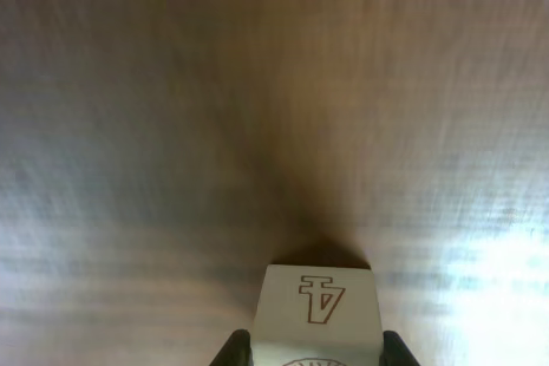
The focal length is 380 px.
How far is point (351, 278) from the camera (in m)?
0.103
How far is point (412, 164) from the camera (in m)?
0.095
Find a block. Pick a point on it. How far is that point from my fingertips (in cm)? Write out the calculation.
Where the fingertips would meet: pixel (313, 352), depth: about 9.5 cm
Block: pixel (319, 331), depth: about 8.5 cm
Forward = object depth - fingertip depth = 8.5 - 9.5 = -1.0 cm
Right of the fingertips: about 0.1 cm
Down from the fingertips: about -0.8 cm
Straight-line distance = sqrt(forward^2 + right^2 + down^2) = sqrt((-1.0)^2 + 0.1^2 + (-0.8)^2) = 1.3 cm
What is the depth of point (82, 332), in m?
0.127
